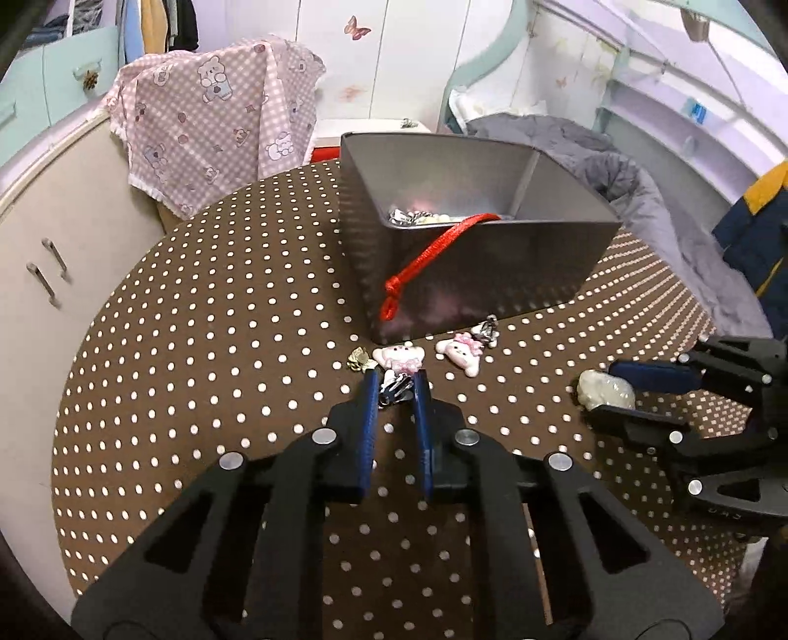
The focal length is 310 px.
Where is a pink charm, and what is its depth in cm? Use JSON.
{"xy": [461, 349], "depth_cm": 14.0}
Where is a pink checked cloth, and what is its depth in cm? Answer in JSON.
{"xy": [206, 125], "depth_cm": 58.2}
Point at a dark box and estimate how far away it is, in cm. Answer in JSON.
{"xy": [529, 261], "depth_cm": 12.7}
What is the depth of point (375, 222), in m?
0.102
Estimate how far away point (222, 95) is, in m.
0.538
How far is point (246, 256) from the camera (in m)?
0.170
